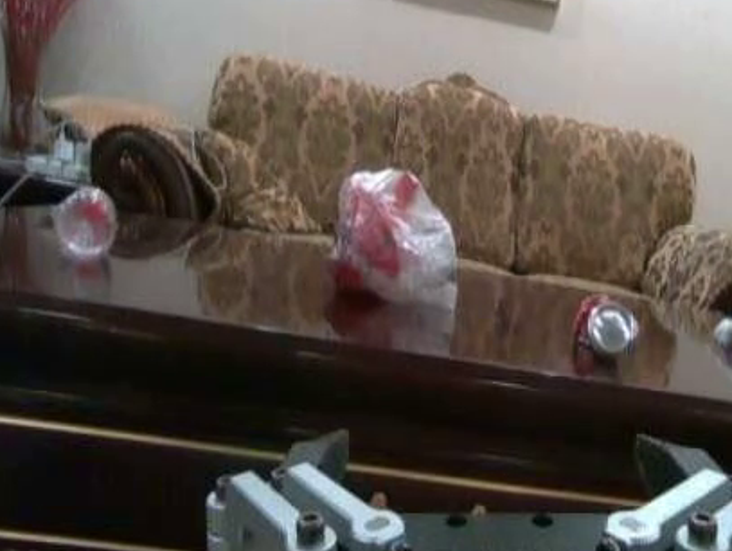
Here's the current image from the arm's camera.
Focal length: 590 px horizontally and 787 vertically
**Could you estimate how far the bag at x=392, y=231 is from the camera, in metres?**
0.8 metres.

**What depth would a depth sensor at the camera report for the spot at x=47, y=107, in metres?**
2.4 metres.

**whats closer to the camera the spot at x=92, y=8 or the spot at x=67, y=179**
The spot at x=67, y=179.

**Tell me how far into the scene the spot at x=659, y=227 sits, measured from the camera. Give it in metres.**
2.3 metres.

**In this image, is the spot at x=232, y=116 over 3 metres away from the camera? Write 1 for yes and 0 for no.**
0

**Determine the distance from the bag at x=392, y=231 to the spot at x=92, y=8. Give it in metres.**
2.5 metres.

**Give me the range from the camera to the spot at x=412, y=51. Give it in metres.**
2.7 metres.

